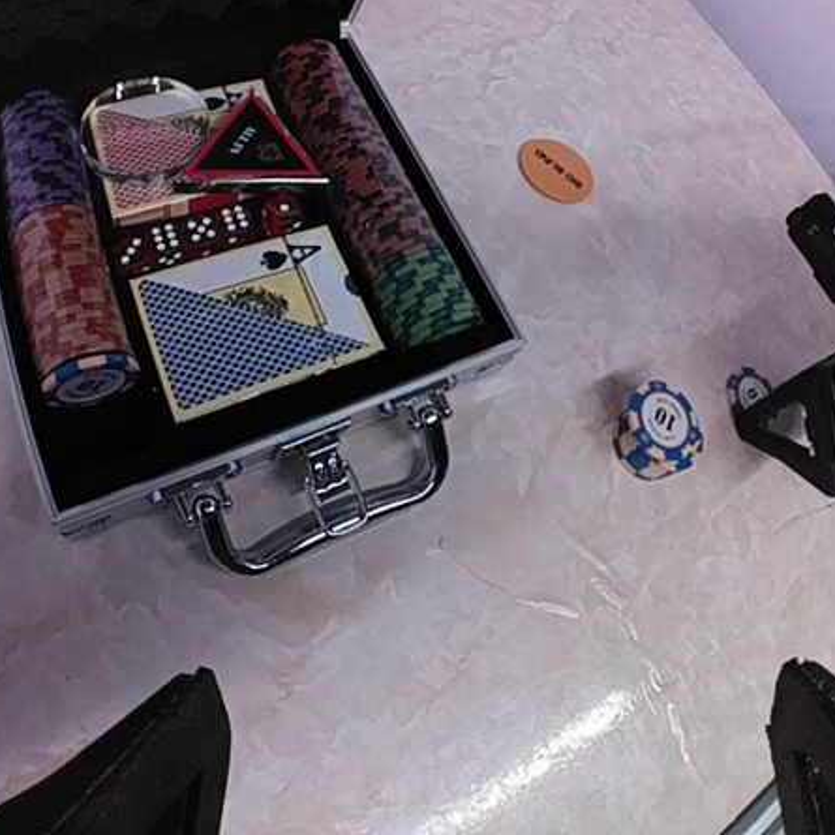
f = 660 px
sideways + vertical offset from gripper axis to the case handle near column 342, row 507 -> 5.6 cm to the left, 6.3 cm down
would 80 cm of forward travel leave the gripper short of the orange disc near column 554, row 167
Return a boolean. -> false
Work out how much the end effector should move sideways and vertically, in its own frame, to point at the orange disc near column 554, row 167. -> 4.0 cm to the right, 3.6 cm up
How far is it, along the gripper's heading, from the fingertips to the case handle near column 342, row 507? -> 13.9 cm
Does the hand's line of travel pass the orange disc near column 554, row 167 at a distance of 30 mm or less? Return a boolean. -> false
